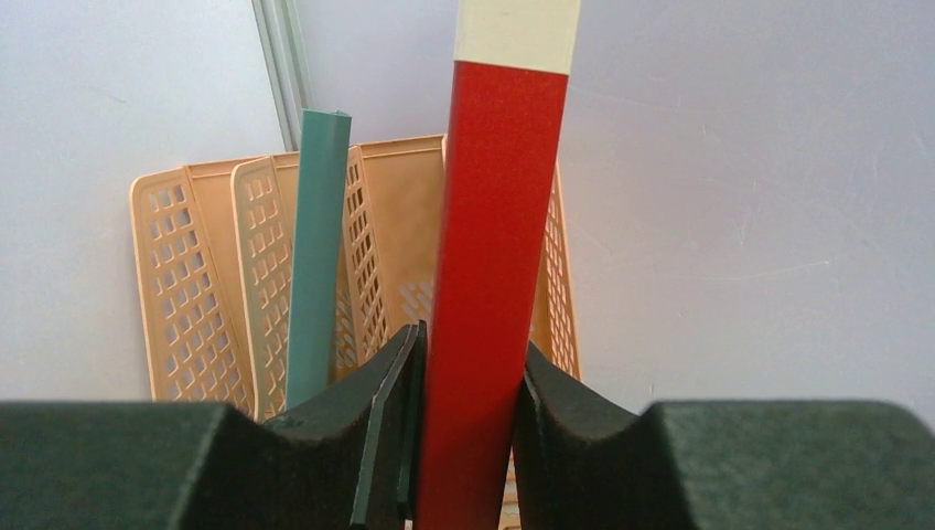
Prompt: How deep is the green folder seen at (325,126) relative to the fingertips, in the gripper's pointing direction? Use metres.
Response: 0.087m

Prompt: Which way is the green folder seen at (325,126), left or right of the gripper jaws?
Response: left

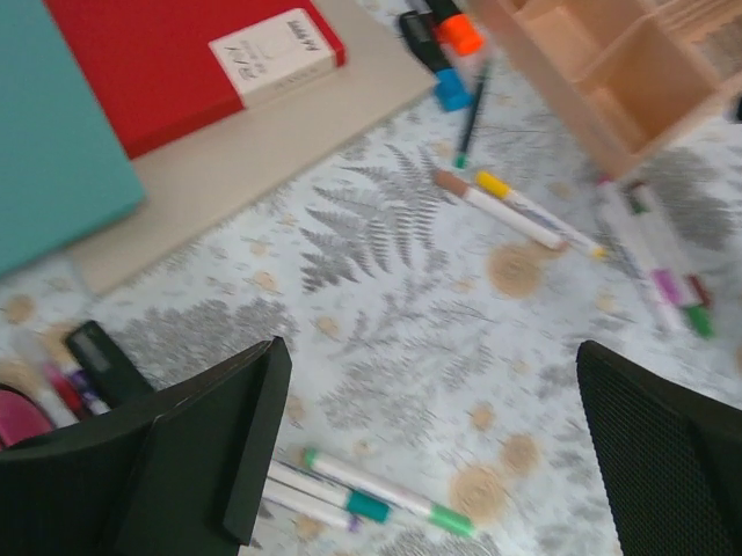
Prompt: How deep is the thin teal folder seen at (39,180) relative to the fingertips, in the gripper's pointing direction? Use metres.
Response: 0.193m

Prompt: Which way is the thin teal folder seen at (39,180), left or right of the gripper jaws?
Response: left

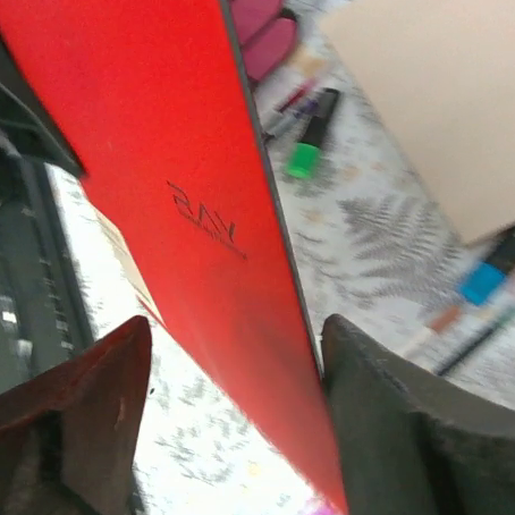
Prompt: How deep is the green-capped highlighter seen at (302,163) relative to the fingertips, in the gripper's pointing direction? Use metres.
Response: 0.324m

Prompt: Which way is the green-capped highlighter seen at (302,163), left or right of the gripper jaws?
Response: right

